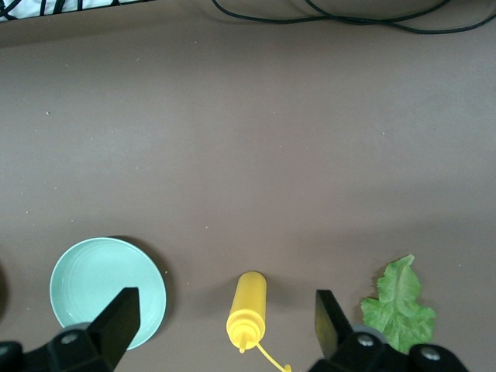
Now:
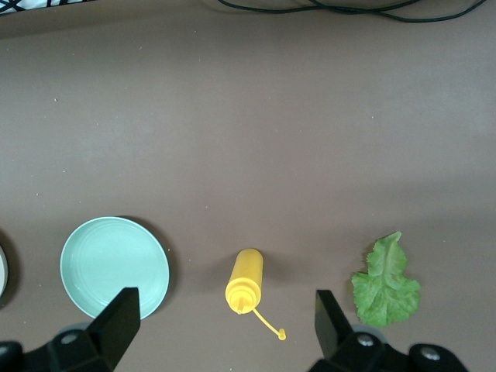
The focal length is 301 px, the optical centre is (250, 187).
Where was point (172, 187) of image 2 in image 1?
[170, 206]
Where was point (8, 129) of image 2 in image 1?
out of view
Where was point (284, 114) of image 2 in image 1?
[289, 129]
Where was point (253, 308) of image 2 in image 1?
[256, 343]
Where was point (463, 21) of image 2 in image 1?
[479, 32]
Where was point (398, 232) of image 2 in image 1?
[411, 256]
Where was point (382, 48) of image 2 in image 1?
[393, 60]
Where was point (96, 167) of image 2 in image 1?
[89, 184]
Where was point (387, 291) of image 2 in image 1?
[399, 318]
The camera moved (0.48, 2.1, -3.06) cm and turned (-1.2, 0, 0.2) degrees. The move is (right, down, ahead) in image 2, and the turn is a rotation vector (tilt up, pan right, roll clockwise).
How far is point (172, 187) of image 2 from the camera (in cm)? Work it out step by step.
In image 1: (170, 206)
Lens distortion: small
Corrected for the turn = (170, 206) rotated by (1.2, 0, -0.2) degrees = (170, 200)
Shift in y = 200 - 187 = 13 px
Pixels from centre = 200 - 187 = 13 px
Depth = (focal length * move down - pixels from centre * move ahead) / shift = (301 * 2.1 - 13 * (-3.06)) / 13 = (632.1 - (-39.78)) / 13 = 671.88 / 13 = 51.7 cm
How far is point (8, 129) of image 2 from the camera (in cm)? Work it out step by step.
In image 1: out of view, so can't triangulate
Depth by eye: about 53.2 cm
